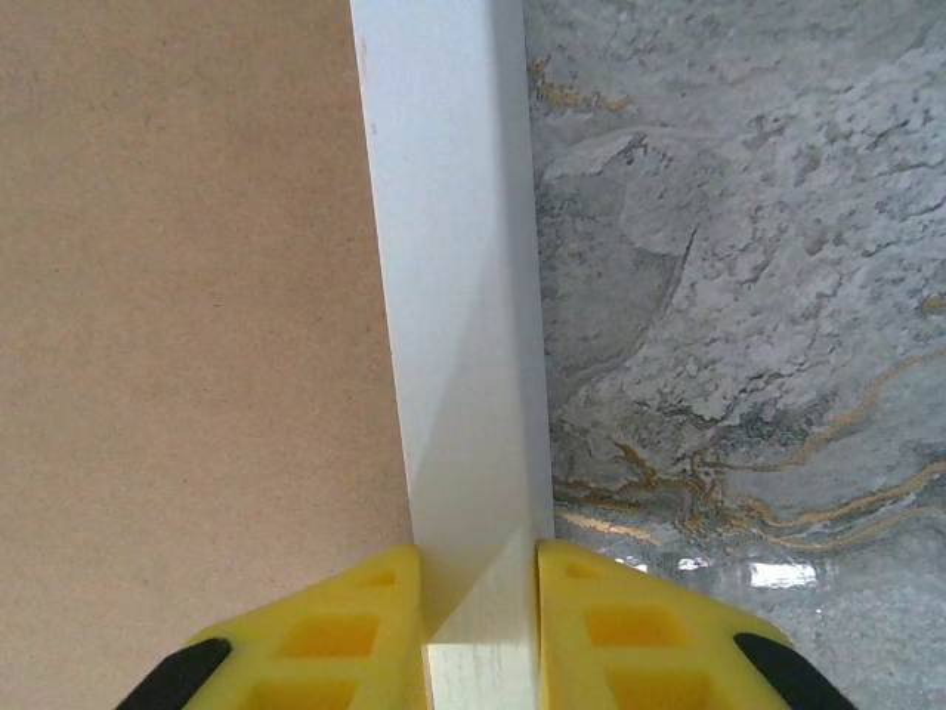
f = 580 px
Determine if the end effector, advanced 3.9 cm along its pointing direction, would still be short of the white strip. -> No
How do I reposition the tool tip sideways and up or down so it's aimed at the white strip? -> Left by 0.5 cm, up by 7.4 cm
